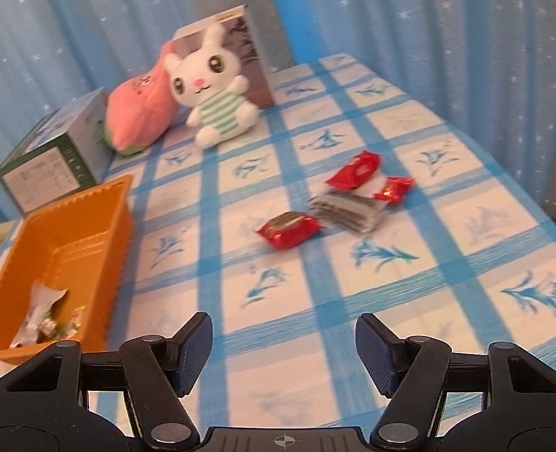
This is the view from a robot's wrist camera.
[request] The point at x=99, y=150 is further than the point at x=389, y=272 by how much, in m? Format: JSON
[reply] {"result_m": 0.350}
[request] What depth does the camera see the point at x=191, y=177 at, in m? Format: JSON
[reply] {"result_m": 0.583}
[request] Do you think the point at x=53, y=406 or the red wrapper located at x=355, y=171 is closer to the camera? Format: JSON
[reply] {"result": "point at x=53, y=406"}
